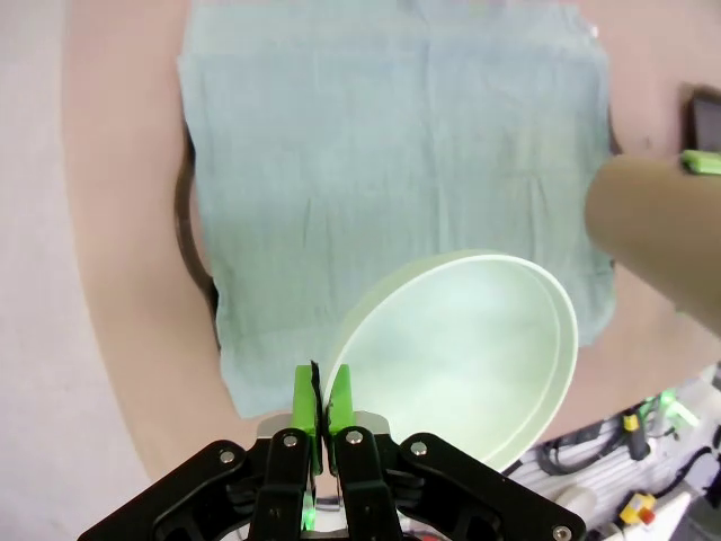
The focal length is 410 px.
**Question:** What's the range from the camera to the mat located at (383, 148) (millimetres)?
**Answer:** That's 325mm.

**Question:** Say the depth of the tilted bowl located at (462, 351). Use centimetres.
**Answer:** 18.2cm or so.

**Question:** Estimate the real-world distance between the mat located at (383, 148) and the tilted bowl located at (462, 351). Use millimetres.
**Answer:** Roughly 201mm.

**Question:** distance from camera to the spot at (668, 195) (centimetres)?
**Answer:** The depth is 15.3cm.

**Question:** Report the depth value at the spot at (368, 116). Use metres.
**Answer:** I'd say 0.315m.

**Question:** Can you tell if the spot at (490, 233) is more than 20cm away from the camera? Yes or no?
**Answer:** Yes.

